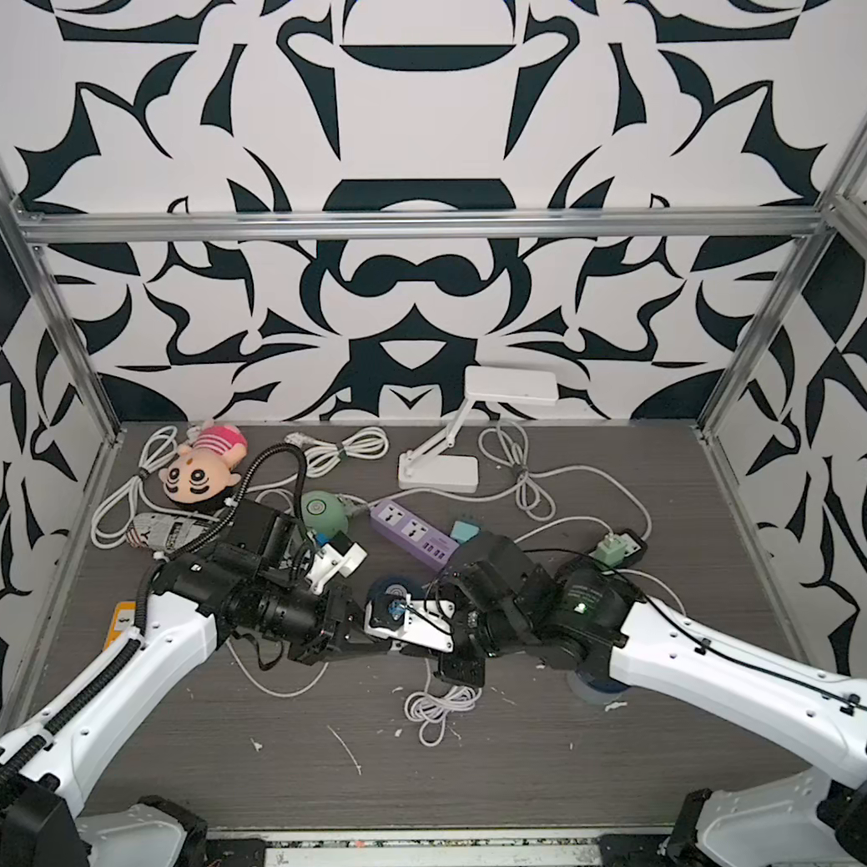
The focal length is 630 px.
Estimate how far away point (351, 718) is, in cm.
87.7
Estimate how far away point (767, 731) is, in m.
0.462
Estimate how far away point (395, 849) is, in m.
0.782
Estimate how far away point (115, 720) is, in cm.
46.0
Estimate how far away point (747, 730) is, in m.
0.484
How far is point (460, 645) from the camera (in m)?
0.640
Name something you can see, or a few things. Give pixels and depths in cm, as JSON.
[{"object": "cartoon head toy", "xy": [209, 456], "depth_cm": 106.8}]
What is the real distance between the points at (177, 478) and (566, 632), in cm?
71.9
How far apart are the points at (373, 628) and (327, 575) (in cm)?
9.7
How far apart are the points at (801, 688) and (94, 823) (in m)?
0.581
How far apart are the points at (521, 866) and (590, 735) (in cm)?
19.3
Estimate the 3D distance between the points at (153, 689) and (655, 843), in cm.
63.2
